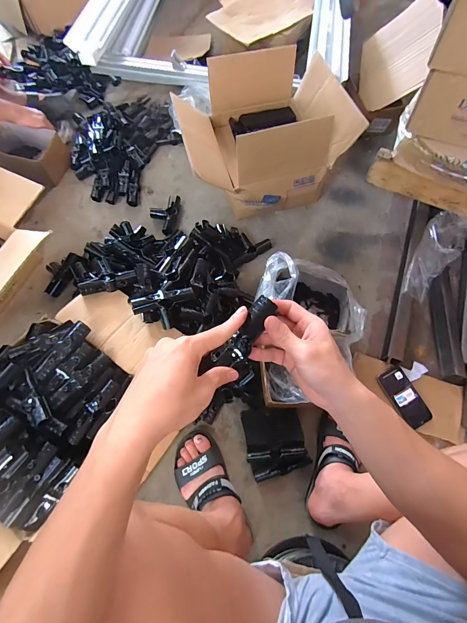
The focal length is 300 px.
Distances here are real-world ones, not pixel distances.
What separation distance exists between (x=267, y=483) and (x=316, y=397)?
438mm

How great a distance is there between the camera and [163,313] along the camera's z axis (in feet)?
2.117

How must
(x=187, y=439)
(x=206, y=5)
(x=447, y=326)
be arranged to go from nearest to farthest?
(x=187, y=439) → (x=447, y=326) → (x=206, y=5)

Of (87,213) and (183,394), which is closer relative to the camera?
(183,394)

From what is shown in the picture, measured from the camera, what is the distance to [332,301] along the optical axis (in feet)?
2.844

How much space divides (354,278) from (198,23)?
149.1 cm

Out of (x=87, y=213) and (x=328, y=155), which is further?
(x=87, y=213)

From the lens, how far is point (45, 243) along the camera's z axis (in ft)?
3.014

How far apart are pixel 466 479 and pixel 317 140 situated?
814mm

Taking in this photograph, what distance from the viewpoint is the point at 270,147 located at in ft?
2.527

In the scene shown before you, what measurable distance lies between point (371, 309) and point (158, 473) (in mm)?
697

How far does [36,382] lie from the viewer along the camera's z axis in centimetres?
58.5

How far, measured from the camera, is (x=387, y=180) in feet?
3.015

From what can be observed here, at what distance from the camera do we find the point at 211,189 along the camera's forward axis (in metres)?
0.999

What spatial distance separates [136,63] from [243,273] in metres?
0.887

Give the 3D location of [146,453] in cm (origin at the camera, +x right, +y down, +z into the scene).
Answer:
(-7.1, 11.6, 24.6)

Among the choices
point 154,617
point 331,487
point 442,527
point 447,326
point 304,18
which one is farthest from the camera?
point 304,18

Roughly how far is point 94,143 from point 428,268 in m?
1.121

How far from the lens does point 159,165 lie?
1053mm

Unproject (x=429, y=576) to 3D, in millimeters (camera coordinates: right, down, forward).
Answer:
(257, 346, 394)

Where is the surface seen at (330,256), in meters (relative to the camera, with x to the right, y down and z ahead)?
(0.294, -0.167, 0.917)

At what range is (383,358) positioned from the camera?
783mm

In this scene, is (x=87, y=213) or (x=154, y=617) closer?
(x=154, y=617)
